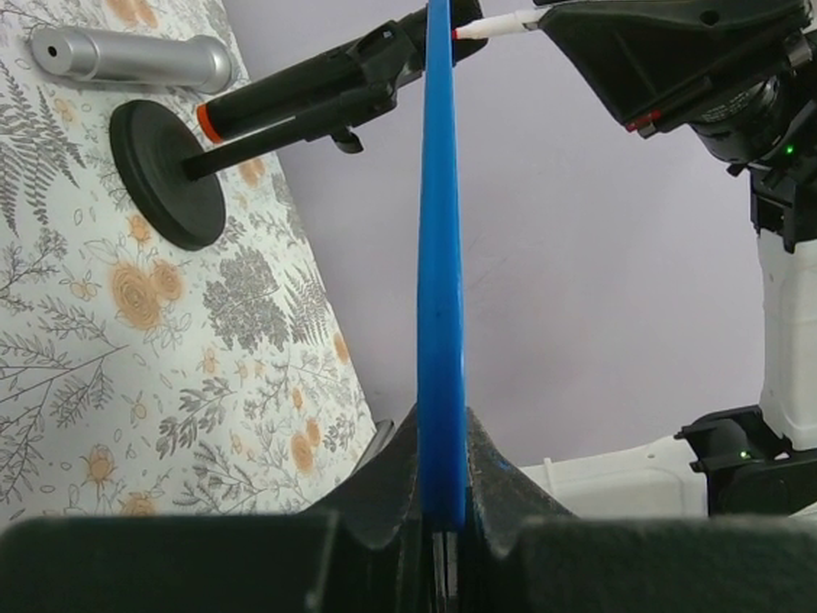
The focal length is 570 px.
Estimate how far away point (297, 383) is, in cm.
56.5
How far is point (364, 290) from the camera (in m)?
0.775
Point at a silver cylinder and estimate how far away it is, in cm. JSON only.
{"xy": [76, 52], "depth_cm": 33.7}
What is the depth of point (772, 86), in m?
0.334
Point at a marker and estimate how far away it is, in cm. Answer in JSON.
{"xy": [519, 22], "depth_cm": 27.2}
